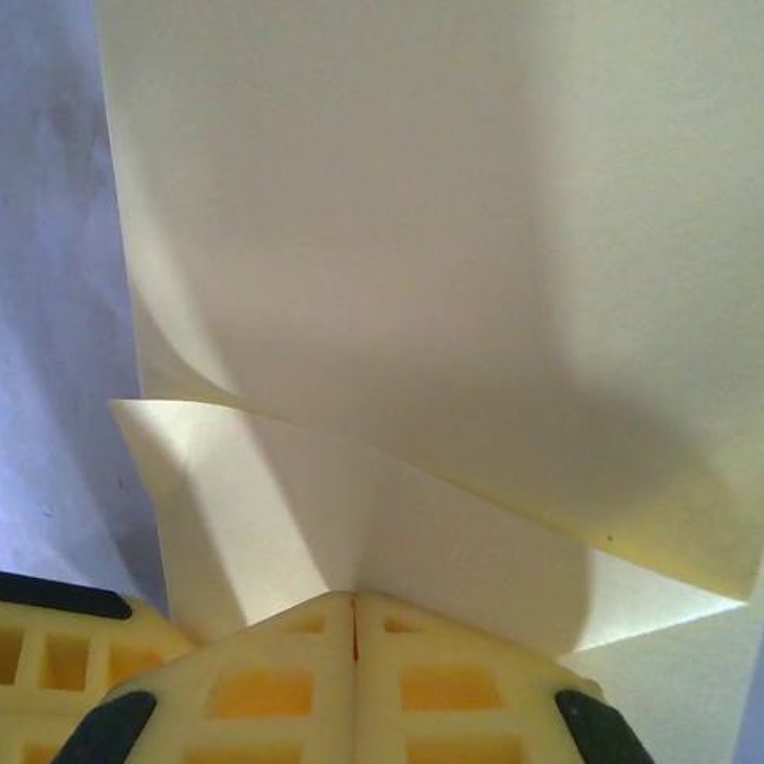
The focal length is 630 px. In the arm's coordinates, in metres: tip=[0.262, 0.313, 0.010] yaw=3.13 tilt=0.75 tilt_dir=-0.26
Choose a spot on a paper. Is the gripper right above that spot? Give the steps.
Paper: at (519, 250)
Spot straight below the gripper: (360, 620)
Gap right in the picture ~ 0.022 m
Gap up in the picture ~ 0.055 m
Picture right, in the arm's axes = (cos(yaw), sin(yaw)) = (cos(3.13), sin(3.13)) = (-1.000, 0.012)
Picture up, in the arm's axes = (-sin(yaw), cos(yaw)) = (-0.012, -1.000)
Move = gap right * picture right + gap up * picture up = 0.022 * (-1.000, 0.012) + 0.055 * (-0.012, -1.000) = (-0.023, -0.055) m
New position = tip + move = (0.262, 0.313) + (-0.023, -0.055) = (0.239, 0.258) m
Length of the move = sqrt((-0.023)**2 + (-0.055)**2) = 0.060 m
Lined up (within 0.02 m)? 0.060 >= 0.02, so no
